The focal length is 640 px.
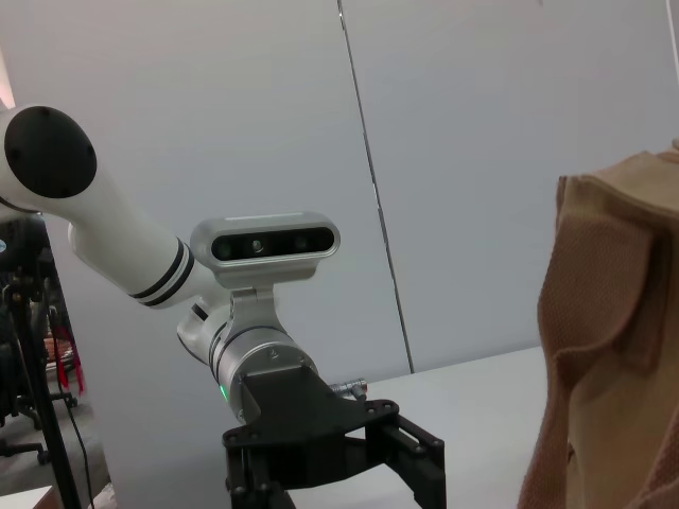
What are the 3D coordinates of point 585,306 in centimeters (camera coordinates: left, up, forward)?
(-8.7, -1.9, 23.6)

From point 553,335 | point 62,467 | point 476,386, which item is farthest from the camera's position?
point 62,467

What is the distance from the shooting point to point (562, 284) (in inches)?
9.35

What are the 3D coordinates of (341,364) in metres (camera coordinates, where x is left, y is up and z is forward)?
(0.007, -0.140, 0.827)

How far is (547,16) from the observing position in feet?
2.614

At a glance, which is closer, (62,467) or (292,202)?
(292,202)

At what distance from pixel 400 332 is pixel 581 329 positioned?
0.597m

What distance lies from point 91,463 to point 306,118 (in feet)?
6.437

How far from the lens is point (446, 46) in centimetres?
78.9

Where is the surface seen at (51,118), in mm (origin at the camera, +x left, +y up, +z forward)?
(185, 86, 406)

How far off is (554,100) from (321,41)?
299 millimetres

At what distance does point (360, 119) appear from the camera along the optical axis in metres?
0.789

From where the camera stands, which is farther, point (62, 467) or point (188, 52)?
point (62, 467)

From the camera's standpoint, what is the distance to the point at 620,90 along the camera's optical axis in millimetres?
818

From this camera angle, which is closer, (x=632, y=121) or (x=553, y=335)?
(x=553, y=335)

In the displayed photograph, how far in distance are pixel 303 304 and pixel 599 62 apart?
0.480 metres

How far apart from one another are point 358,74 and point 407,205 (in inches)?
6.72

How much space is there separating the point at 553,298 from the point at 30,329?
139.4 centimetres

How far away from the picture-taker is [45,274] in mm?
1454

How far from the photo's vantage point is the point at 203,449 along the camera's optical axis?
2.693 ft

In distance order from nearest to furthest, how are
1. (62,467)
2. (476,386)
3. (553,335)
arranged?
(553,335) → (476,386) → (62,467)

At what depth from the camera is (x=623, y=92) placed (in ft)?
2.686

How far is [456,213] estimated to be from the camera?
81.7 cm
